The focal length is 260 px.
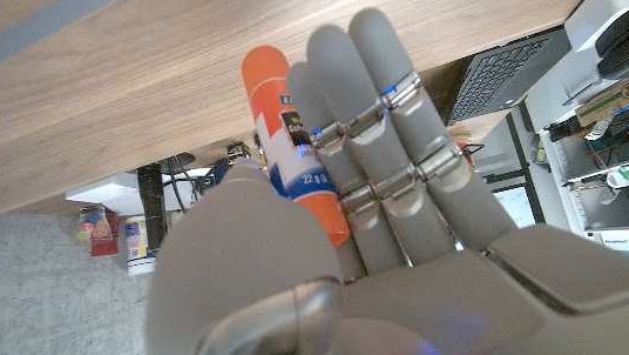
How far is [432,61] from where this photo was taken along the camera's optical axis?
15.74 inches

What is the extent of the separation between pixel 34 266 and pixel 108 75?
2.665 feet

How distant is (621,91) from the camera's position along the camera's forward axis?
1.13 metres

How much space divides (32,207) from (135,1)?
81.5 cm

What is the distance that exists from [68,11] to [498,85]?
719 mm

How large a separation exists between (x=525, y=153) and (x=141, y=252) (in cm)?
233.6

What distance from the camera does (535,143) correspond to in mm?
1793

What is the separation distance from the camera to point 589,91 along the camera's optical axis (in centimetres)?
125.8

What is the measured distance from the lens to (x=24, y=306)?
71.6 cm

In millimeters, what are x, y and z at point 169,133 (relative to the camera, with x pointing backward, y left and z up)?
(-439, 234, 64)

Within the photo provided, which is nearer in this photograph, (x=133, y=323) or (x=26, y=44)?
(x=26, y=44)

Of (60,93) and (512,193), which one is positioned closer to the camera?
(60,93)

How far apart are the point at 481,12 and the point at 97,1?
1.309 feet

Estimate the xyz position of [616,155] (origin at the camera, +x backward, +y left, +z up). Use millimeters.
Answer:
(-1505, -1814, 118)

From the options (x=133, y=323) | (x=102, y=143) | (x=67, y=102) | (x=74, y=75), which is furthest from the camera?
(x=133, y=323)

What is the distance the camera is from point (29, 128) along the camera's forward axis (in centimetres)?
36.4

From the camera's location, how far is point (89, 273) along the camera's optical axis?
906mm

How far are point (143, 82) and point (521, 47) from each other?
606mm

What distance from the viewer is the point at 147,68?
311 mm

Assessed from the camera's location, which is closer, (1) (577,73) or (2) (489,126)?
(2) (489,126)

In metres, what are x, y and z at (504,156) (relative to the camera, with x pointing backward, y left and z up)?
(-1.795, -1.336, 0.129)

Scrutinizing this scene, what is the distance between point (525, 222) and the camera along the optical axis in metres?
1.59

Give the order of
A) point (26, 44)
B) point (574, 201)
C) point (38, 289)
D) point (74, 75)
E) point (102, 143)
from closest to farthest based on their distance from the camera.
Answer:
point (26, 44)
point (74, 75)
point (102, 143)
point (38, 289)
point (574, 201)
